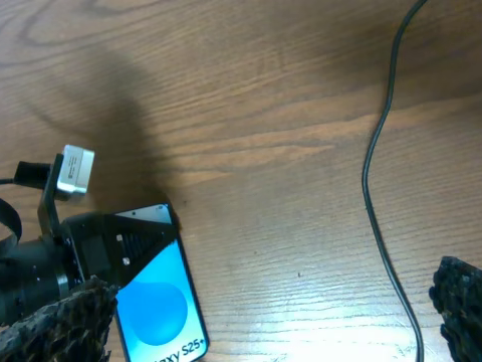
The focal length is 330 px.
In the wrist image, what vertical offset does the phone have from the end effector's pointing axis (cm)? Use signs: + is down. +18.1
Is the phone to the gripper's left or to its right? left
Forward gap along the gripper's axis between gripper tips and the phone (cm)? 15.3
